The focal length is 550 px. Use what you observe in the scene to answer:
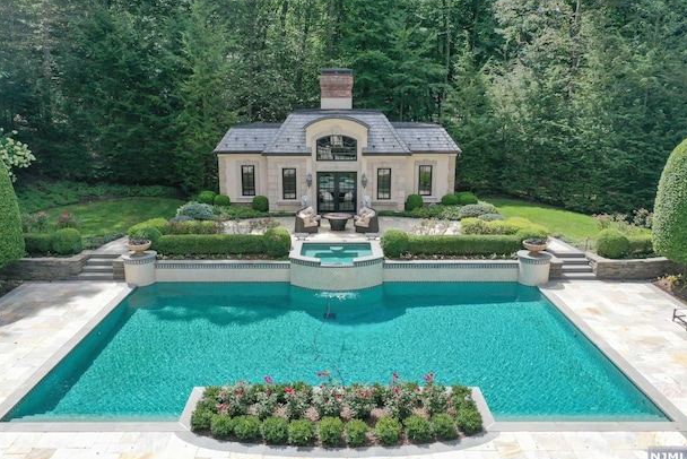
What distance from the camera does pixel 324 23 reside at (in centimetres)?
3726

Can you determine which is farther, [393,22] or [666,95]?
[393,22]

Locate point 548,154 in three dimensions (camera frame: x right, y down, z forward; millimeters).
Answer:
(11935, -4374, 31862)

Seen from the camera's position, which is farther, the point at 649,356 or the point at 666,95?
the point at 666,95

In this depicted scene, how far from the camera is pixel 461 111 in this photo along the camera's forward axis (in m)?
33.6

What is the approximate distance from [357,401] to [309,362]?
132 inches

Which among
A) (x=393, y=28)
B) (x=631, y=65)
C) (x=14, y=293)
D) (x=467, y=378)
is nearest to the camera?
(x=467, y=378)

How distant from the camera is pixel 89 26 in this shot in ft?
105

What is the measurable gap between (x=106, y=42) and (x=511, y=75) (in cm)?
2391

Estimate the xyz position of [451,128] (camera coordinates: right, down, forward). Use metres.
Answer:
(6.66, -6.24, 33.74)

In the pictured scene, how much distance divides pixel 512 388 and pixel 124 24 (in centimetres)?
2977

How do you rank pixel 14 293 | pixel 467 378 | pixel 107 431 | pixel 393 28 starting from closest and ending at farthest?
pixel 107 431 < pixel 467 378 < pixel 14 293 < pixel 393 28

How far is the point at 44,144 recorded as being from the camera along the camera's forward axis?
31741mm

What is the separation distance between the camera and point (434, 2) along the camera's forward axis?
38.0 m

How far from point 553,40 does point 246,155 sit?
19.5 meters

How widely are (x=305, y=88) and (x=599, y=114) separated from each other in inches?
706

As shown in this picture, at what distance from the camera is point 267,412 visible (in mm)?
10648

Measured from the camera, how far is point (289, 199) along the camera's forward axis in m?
27.9

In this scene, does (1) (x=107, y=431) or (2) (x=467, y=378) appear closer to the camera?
(1) (x=107, y=431)

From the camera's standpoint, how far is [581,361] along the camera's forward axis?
46.8 feet

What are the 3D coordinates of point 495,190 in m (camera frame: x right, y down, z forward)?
(9.51, -2.44, 34.23)

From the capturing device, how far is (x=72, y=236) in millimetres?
20510

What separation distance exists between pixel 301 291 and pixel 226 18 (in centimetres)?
2272
